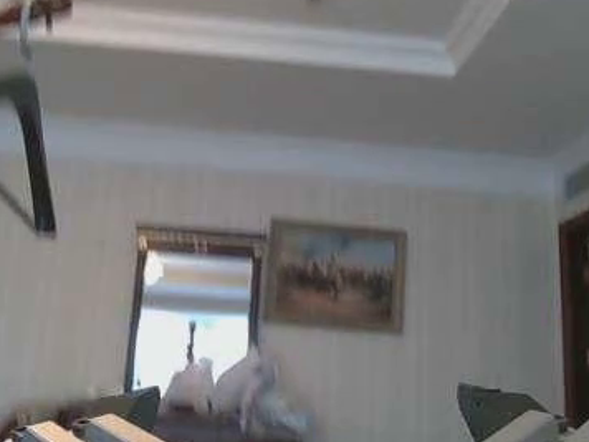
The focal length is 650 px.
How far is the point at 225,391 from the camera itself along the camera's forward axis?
3174 millimetres

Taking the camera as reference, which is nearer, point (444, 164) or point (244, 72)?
point (244, 72)

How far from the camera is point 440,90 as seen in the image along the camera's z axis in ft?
10.743

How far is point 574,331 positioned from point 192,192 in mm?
2342

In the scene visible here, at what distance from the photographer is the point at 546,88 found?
10.556 feet

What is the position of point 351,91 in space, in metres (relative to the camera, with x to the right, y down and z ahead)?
(0.285, -0.648, 3.327)

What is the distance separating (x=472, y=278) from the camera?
152.90 inches

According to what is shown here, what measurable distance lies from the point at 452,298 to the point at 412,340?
34.7cm

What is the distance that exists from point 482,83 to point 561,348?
1684mm

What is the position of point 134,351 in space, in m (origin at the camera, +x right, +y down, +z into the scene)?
(-0.874, 0.716, 3.515)

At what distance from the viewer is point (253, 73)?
316.9 centimetres

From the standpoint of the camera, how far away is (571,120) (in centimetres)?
352.8

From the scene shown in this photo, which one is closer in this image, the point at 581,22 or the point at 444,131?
the point at 581,22

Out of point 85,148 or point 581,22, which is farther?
point 85,148

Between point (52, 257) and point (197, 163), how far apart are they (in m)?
0.995

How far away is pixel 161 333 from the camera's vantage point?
11.671 ft

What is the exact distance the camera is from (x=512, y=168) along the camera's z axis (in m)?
4.095
